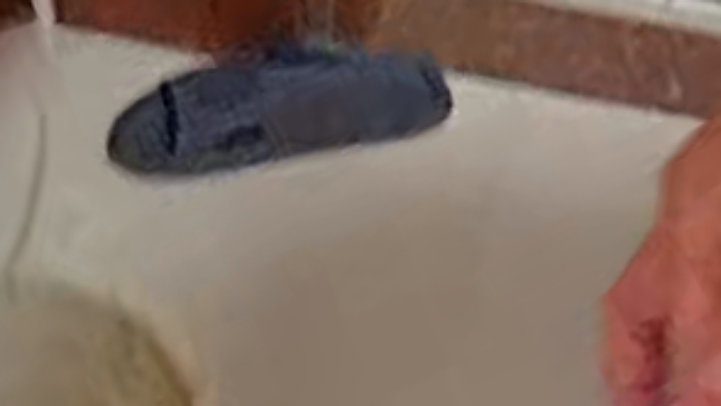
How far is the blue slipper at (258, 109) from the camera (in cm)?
136.9
